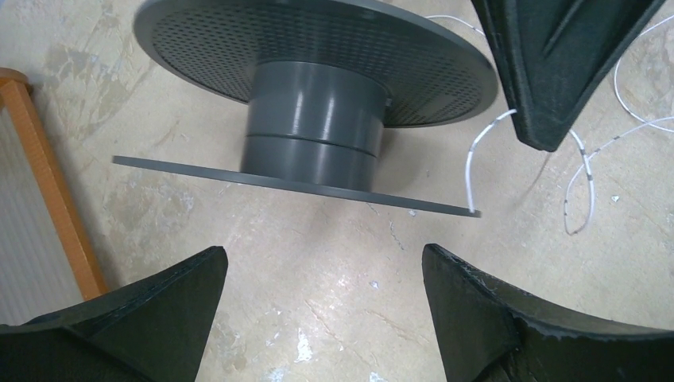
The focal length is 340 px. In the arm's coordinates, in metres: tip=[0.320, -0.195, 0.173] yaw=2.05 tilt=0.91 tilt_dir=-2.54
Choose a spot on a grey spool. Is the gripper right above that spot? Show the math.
Grey spool: pixel (342, 68)
Where the gripper would land: (358, 234)
Offset right in the image ≈ 0.006 m (as if seen from straight overhead; perspective puts the point's pixel left of the landing spot)
Offset up in the image ≈ 0.085 m
Image right, in the arm's axes = (cos(yaw), sin(yaw)) = (cos(2.05), sin(2.05)) = (-0.461, 0.887)
Image up, in the arm's axes = (-sin(yaw), cos(yaw)) = (-0.887, -0.461)
Move = offset right × image right + offset up × image up = 0.006 × (-0.461, 0.887) + 0.085 × (-0.887, -0.461) = (-0.078, -0.034) m
Goal = tip + move = (0.320, -0.195) + (-0.078, -0.034) = (0.242, -0.229) m
Length of the move = √((-0.078)² + (-0.034)²) = 0.085 m
Lined up (within 0.02 m)? 0.085 ≥ 0.02, so no
